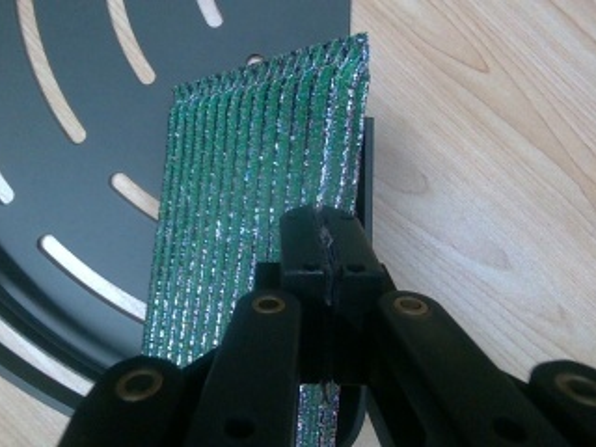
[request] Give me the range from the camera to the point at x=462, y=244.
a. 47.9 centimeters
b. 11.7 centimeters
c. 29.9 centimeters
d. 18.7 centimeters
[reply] d
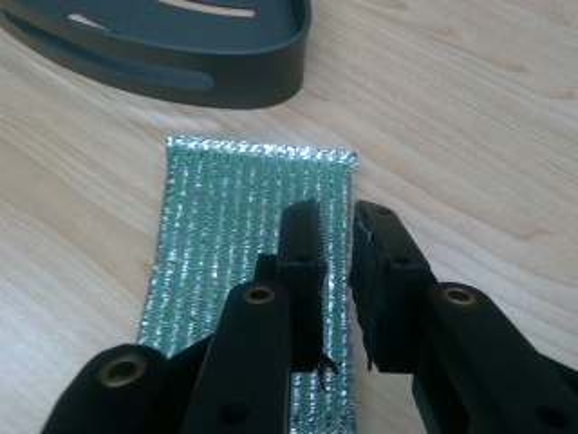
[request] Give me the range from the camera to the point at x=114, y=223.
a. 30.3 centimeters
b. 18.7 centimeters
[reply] b
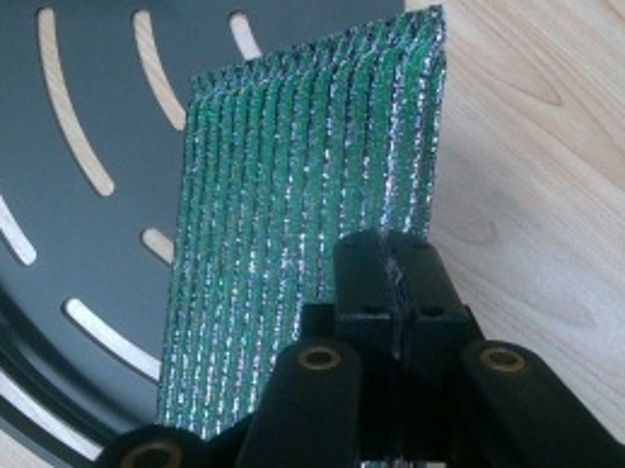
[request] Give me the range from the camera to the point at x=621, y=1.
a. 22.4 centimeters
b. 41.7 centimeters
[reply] a
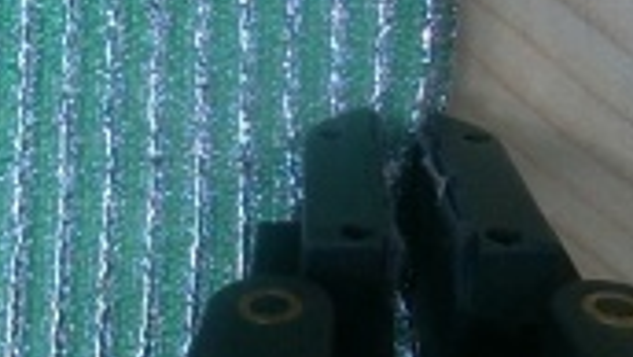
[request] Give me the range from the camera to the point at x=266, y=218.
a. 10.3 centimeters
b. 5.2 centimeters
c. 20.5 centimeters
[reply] a
